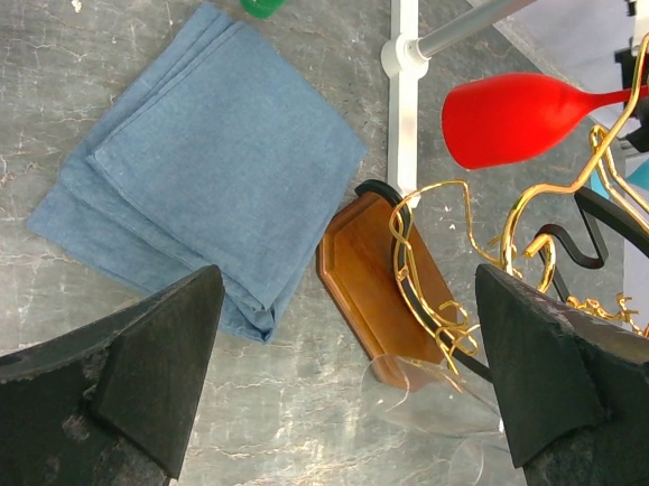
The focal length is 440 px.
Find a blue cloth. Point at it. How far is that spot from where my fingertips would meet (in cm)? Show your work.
Where the fingertips would meet: at (346, 273), depth ≈ 14.9 cm
Blue cloth: at (220, 161), depth ≈ 37.4 cm
Ahead = object depth − fingertip depth = 37.4 − 14.9 = 22.5 cm
Right of the fingertips ≈ -11.1 cm
Down from the fingertips ≈ -6.6 cm
Total distance = √(ahead² + right² + down²) = √(22.5² + (-11.1)² + (-6.6)²) = 25.9 cm
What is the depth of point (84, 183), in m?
0.306
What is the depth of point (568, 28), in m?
0.675
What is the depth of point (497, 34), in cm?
68.9
